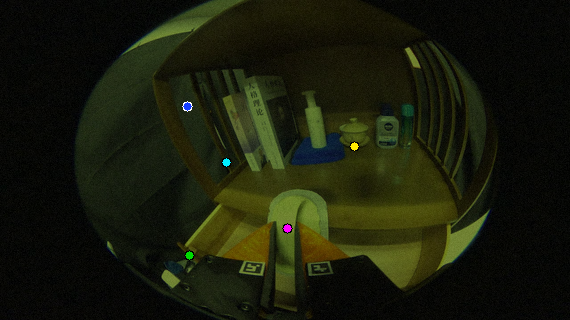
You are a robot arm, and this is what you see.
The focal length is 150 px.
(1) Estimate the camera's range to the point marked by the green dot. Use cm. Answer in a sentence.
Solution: In this image, the depth of the point marked by the green dot is roughly 17.9 centimeters.
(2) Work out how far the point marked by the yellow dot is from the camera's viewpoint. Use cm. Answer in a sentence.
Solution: Seen from the camera, the point marked by the yellow dot lies at a depth of 36.4 centimeters.
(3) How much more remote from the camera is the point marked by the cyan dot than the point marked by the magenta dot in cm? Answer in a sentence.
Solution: The camera's distance to the point marked by the cyan dot is greater than its distance to the point marked by the magenta dot by 24.9 centimeters.
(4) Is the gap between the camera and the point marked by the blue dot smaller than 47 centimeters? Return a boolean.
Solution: false
